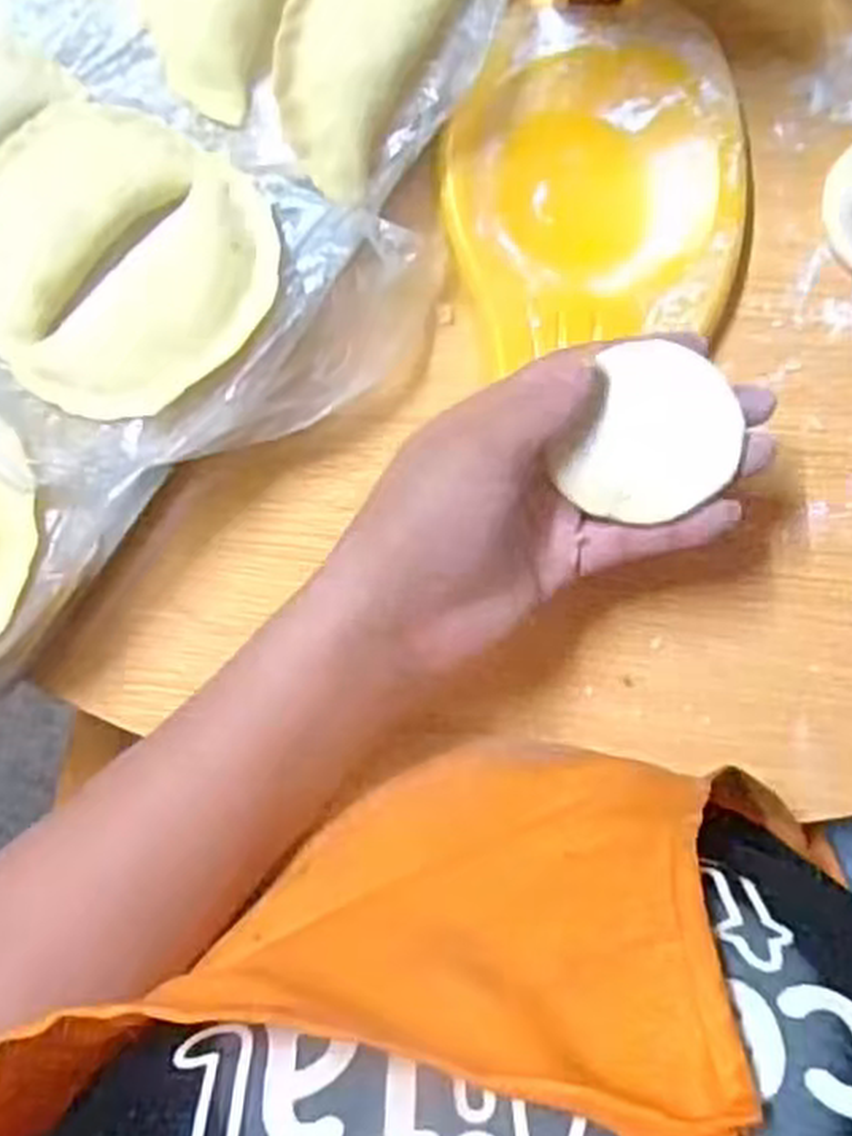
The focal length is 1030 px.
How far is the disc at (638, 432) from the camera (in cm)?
35.7
